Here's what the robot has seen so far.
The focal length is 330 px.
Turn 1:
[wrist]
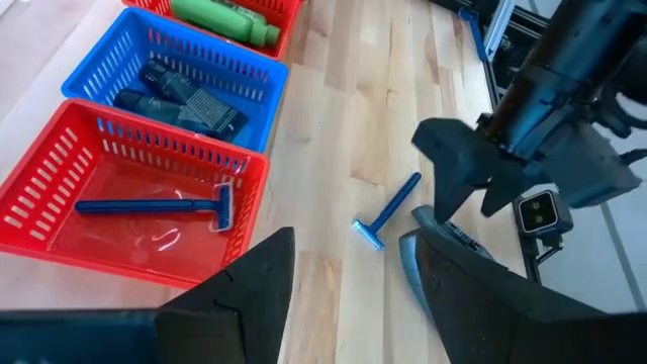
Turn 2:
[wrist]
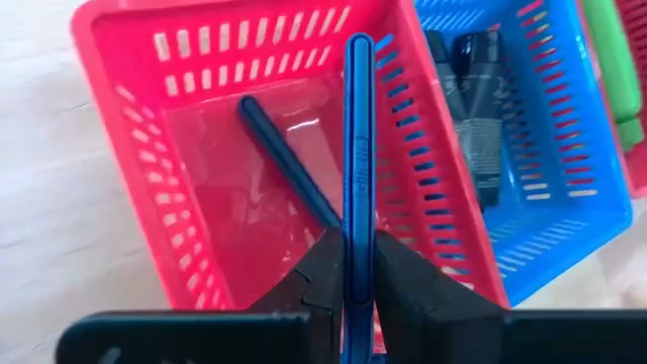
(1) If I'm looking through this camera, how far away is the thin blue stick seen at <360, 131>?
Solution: approx. 9.1 cm
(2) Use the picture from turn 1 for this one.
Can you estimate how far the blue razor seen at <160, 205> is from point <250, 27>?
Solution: approx. 21.0 cm
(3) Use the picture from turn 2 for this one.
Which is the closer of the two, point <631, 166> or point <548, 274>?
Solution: point <548, 274>
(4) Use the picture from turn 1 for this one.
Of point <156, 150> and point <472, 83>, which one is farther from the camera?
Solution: point <472, 83>
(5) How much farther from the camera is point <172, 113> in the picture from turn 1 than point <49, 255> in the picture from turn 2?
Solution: 16.7 cm
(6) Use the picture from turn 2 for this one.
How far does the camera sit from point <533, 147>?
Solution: approx. 20.8 cm
